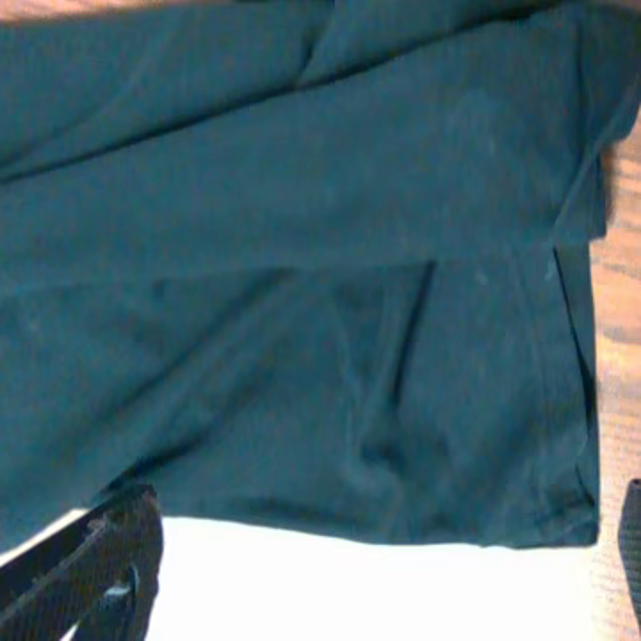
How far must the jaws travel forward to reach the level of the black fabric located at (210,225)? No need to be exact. ~18 centimeters.
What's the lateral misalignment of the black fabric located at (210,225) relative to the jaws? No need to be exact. Left by 8 centimeters.
